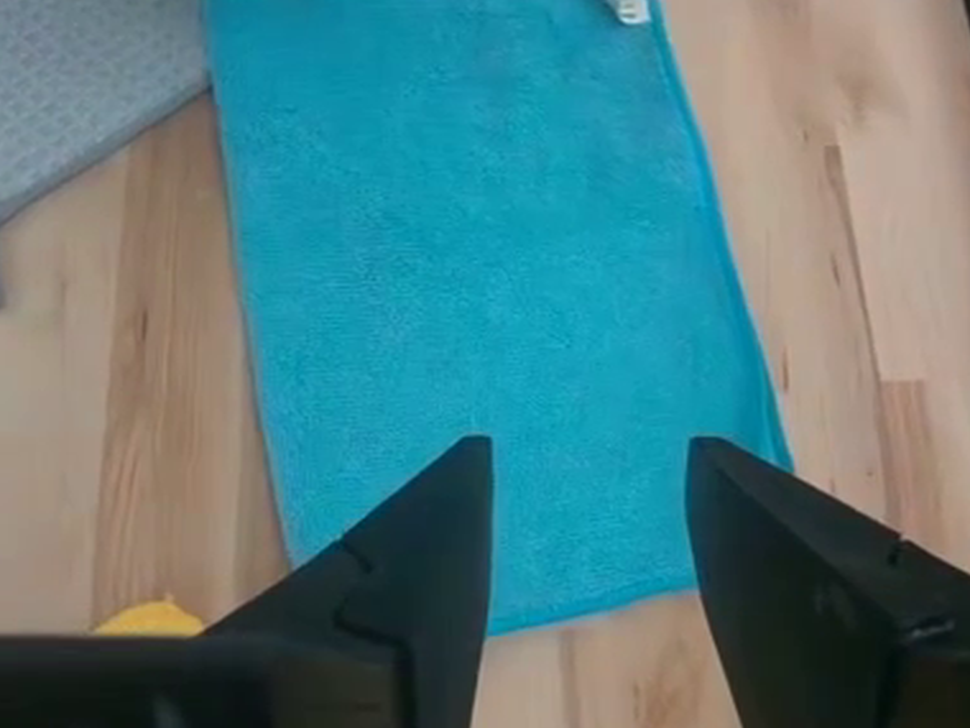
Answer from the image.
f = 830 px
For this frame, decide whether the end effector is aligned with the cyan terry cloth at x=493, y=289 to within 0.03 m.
No
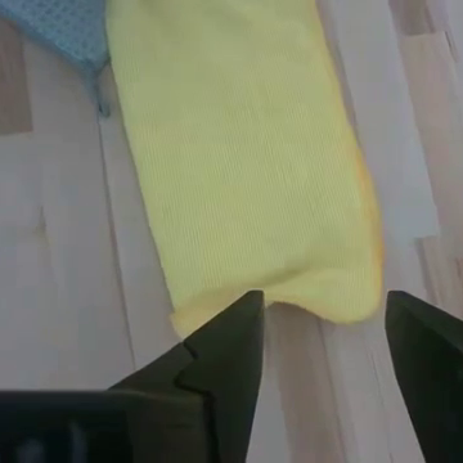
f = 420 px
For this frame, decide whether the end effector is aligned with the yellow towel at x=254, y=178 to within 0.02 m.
No
